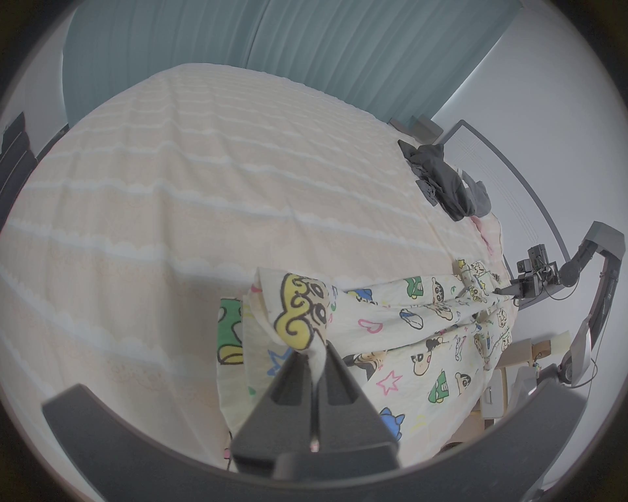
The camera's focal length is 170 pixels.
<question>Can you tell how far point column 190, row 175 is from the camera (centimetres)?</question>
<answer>16.3 cm</answer>
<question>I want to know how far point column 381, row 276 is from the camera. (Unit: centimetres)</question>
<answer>20.7 cm</answer>
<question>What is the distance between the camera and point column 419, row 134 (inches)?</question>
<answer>52.6 in</answer>
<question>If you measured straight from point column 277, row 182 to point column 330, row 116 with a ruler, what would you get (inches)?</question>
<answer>19.2 in</answer>
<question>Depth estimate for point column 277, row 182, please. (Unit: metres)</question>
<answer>0.214 m</answer>
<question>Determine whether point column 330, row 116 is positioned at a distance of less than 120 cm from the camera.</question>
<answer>yes</answer>
